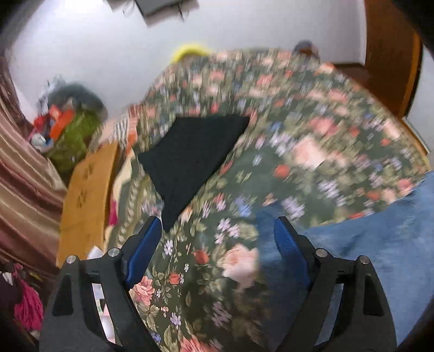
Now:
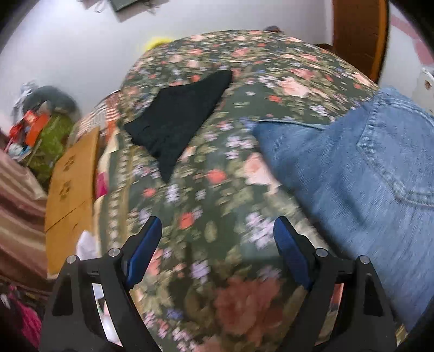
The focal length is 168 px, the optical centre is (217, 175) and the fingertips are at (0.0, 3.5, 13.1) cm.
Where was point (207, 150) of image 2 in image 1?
[198, 227]
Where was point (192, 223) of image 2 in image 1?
[177, 283]
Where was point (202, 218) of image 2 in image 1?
[184, 284]
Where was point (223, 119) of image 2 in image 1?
[221, 191]
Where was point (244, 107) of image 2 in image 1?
[245, 181]
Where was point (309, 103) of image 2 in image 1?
[319, 179]
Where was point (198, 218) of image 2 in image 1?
[182, 283]
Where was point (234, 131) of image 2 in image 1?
[227, 213]
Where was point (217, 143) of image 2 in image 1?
[207, 222]
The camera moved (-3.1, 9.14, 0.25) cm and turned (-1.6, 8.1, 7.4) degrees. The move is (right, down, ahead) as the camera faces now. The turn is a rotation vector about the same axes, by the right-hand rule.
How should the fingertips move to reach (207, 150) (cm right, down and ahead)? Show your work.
Same point in image 1: (198, 227)
Lens distortion: small
Corrected for the turn = (198, 227) rotated by (1.6, -8.1, -7.4) degrees = (180, 227)
Shift in y = 227 − 150 = 77 px
Pixels from centre = 227 − 175 = 52 px
Depth = (focal length × move down − pixels from centre × move ahead) ÷ shift = (168 × 9.14 − 52 × 0.25) ÷ 77 = (1535.52 − 13) ÷ 77 = 1522.52 ÷ 77 = 19.8 cm
Right of the camera = (x − centre x) × depth ÷ focal length = (207 − 217) × 19.8 ÷ 168 = -1.2 cm
Down from the camera = (y − centre y) × depth ÷ focal length = (150 − 175) × 19.8 ÷ 168 = -2.9 cm
Offset = (right, down, depth) − fingertips = (-1.2, -2.9, 19.8) − (0.0, 3.5, 13.1) = (-1.2, -6.4, 6.7) cm
Between the fingers? no
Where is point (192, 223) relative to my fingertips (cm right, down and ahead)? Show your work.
Same point in image 1: (177, 283)
Lens distortion: too large to triangulate
Depth by eye ≈ 17.7 cm
Right of the camera ≈ -2.8 cm
Down from the camera ≈ 5.2 cm
Offset = (right, down, depth) − fingertips = (-2.8, 5.2, 17.7) − (0.0, 3.5, 13.1) = (-2.8, 1.7, 4.6) cm
Between the fingers? no
